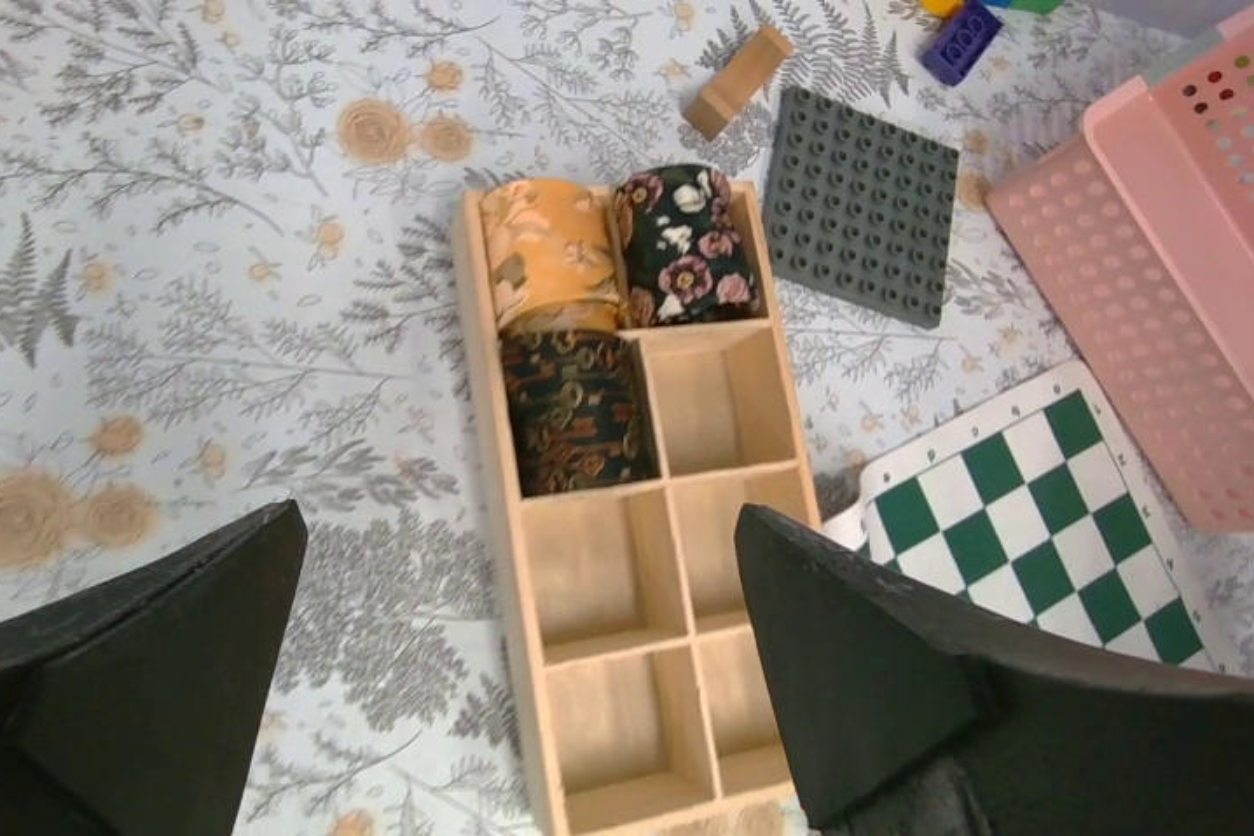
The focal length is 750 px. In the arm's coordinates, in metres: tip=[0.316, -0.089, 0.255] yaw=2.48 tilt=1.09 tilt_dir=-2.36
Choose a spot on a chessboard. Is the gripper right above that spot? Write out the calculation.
Chessboard: pixel (1006, 510)
Where the gripper would land: (405, 555)
Offset right in the picture ≈ 0.372 m
Offset up in the picture ≈ 0.031 m
Picture right, in the arm's axes = (cos(yaw), sin(yaw)) = (cos(2.48), sin(2.48)) = (-0.789, 0.614)
Picture up, in the arm's axes = (-sin(yaw), cos(yaw)) = (-0.614, -0.789)
Move = offset right * picture right + offset up * picture up = 0.372 * (-0.789, 0.614) + 0.031 * (-0.614, -0.789) = (-0.313, 0.204) m
New position = tip + move = (0.316, -0.089) + (-0.313, 0.204) = (0.003, 0.115) m
Length of the move = sqrt((-0.313)^2 + 0.204^2) = 0.374 m
Lined up (within 0.02 m)? 0.374 >= 0.02, so no
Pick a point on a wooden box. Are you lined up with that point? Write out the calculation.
Wooden box: pixel (652, 749)
Where the gripper would land: (405, 555)
Offset right in the picture ≈ 0.132 m
Offset up in the picture ≈ -0.099 m
Picture right, in the arm's axes = (cos(yaw), sin(yaw)) = (cos(2.48), sin(2.48)) = (-0.789, 0.614)
Picture up, in the arm's axes = (-sin(yaw), cos(yaw)) = (-0.614, -0.789)
Move = offset right * picture right + offset up * picture up = 0.132 * (-0.789, 0.614) + (-0.099) * (-0.614, -0.789) = (-0.043, 0.159) m
New position = tip + move = (0.316, -0.089) + (-0.043, 0.159) = (0.273, 0.070) m
Length of the move = sqrt((-0.043)^2 + 0.159^2) = 0.165 m
Lined up (within 0.02 m)? 0.165 >= 0.02, so no
